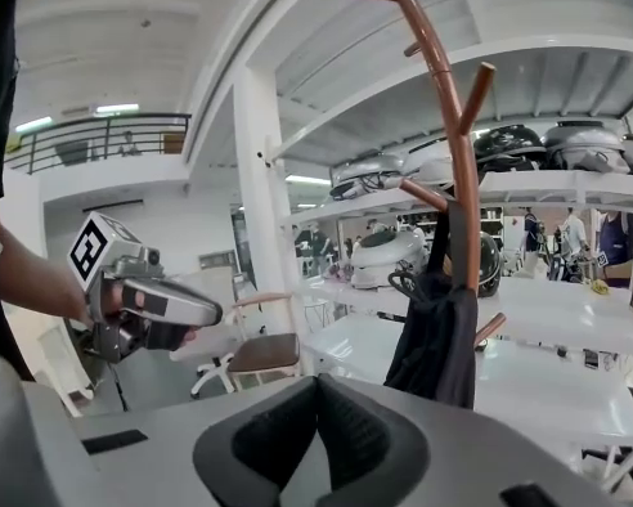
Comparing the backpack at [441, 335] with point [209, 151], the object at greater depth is point [209, 151].
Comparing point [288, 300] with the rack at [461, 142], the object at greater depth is point [288, 300].
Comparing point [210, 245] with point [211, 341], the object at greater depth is point [210, 245].
